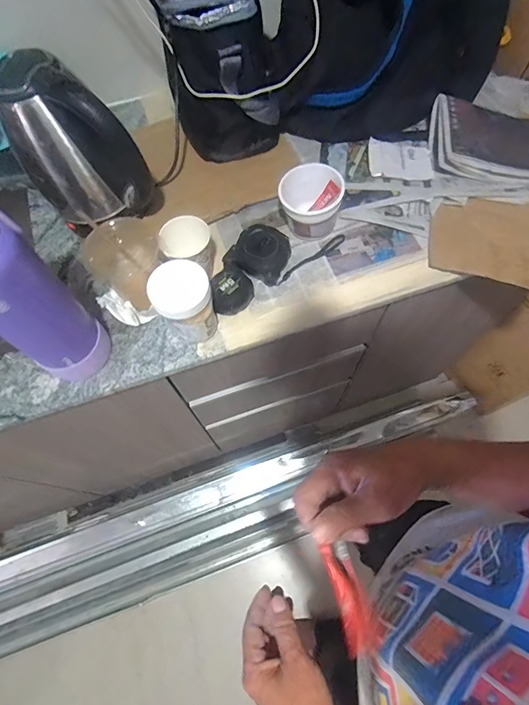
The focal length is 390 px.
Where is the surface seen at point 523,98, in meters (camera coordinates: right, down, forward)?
(0.515, -0.505, 0.778)

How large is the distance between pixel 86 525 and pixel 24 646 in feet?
1.253

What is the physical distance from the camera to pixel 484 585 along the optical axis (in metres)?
0.308

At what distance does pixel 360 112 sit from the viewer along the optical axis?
2.201ft

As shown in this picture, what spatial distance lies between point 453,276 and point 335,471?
408 millimetres

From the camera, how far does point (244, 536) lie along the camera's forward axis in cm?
128.4

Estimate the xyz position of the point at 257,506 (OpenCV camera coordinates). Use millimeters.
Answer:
(-25, 516, 1309)

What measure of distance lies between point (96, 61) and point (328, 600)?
1492mm

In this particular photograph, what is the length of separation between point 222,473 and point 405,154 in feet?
3.652

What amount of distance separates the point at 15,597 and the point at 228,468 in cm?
77.9

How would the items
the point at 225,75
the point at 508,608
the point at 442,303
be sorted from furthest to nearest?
the point at 442,303, the point at 225,75, the point at 508,608

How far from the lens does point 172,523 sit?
50.91 inches

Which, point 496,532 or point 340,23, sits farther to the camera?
point 340,23

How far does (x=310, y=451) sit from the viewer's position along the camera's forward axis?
1418 millimetres

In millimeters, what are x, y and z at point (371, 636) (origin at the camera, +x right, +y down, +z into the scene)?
(75, 199, 274)

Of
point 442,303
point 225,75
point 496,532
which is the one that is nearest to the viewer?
point 496,532

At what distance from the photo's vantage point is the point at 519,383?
1223mm

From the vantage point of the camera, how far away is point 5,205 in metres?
0.769

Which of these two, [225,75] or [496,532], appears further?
[225,75]

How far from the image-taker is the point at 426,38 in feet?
2.160

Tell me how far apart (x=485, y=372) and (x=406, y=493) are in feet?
3.667

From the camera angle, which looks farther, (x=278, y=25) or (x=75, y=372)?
(x=278, y=25)

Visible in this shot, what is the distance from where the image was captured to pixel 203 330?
1.829ft
